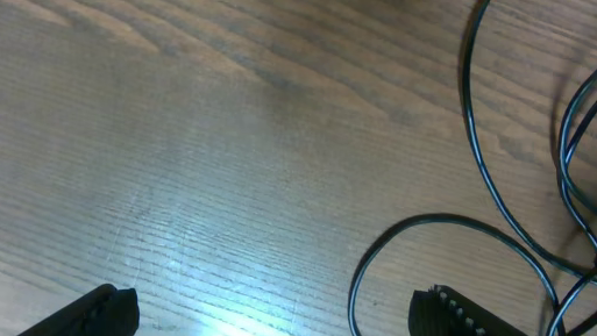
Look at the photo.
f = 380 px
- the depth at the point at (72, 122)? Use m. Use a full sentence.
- The z-distance from the camera to the point at (72, 122) is 0.244 metres.
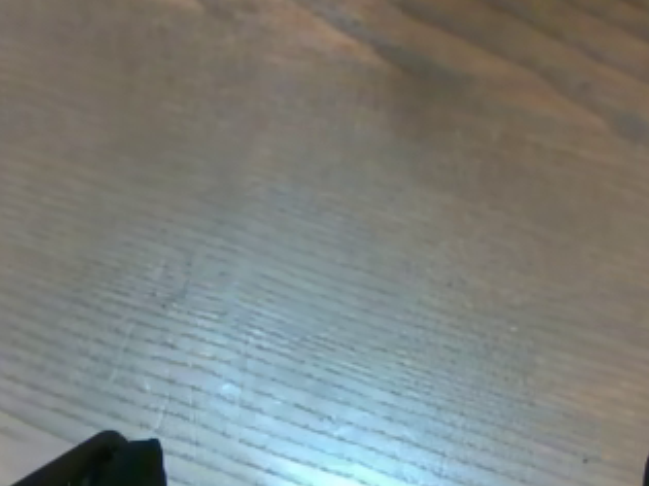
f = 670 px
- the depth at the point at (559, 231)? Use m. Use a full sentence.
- The z-distance from the camera to the point at (559, 231) is 0.251 metres.
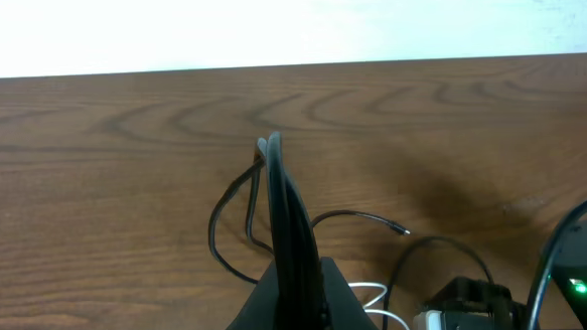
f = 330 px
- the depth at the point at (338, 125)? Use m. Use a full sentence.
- The z-distance from the camera to the point at (338, 125) is 0.514 metres.
